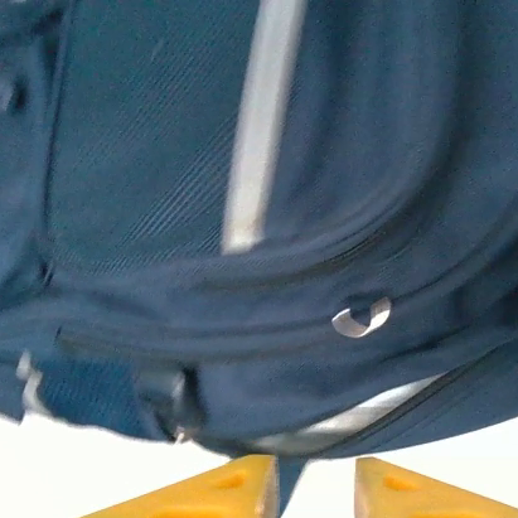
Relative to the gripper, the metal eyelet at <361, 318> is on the right.
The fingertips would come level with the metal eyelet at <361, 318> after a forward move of 57 mm.
